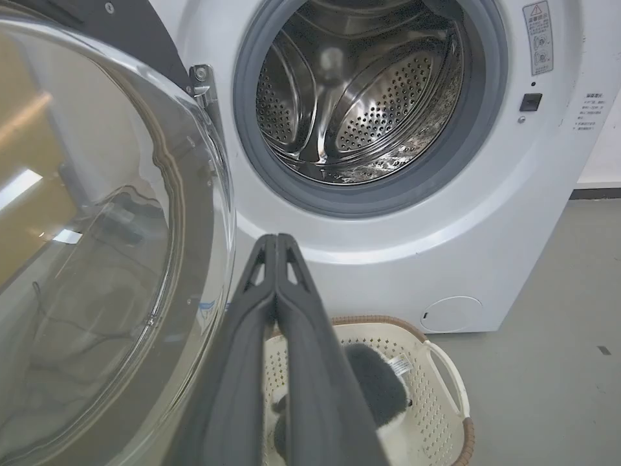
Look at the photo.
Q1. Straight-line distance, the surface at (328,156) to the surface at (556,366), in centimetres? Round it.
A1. 68 centimetres.

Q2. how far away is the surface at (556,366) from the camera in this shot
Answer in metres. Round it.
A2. 0.65 metres.

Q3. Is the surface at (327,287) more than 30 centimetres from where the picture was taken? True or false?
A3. True.

